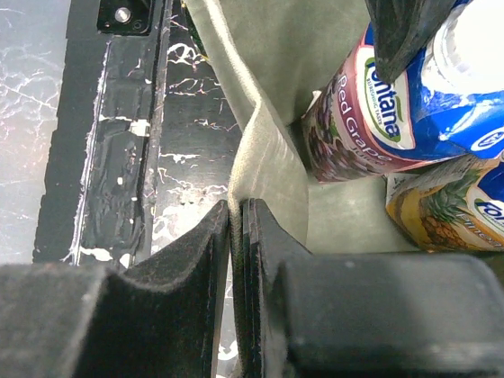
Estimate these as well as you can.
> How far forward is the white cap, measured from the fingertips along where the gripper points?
0.023 metres
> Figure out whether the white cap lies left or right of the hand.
Right
